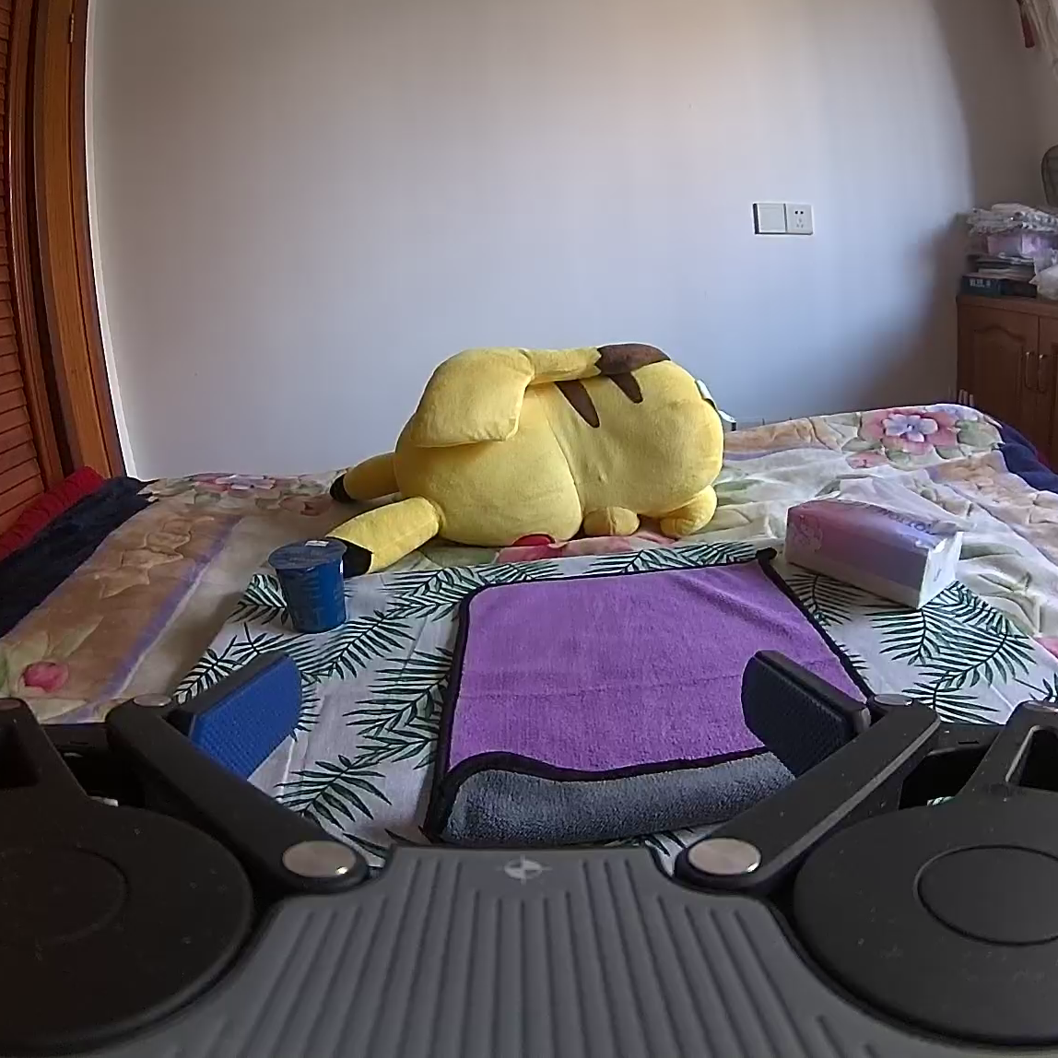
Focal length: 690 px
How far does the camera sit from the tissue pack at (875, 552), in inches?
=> 20.2
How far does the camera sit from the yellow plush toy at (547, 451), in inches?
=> 28.3
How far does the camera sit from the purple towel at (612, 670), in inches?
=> 17.8
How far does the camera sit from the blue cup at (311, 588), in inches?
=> 20.5
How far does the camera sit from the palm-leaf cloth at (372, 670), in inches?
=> 18.8
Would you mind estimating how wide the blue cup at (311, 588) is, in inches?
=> 2.1
